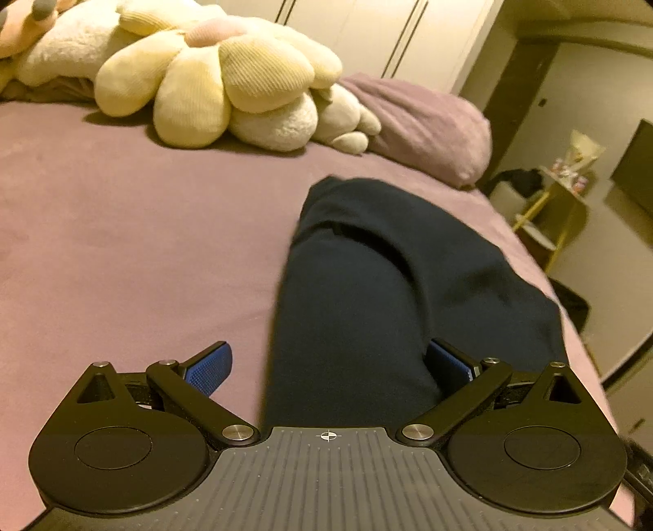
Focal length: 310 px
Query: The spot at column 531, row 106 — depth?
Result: 219.4 cm.
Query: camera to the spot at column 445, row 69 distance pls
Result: 162.8 cm.
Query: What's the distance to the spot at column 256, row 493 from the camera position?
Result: 4.3 cm.
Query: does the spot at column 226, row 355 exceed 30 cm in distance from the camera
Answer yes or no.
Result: No.
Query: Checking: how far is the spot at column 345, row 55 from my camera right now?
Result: 163.7 cm.
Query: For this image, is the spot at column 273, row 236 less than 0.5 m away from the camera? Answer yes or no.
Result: Yes.
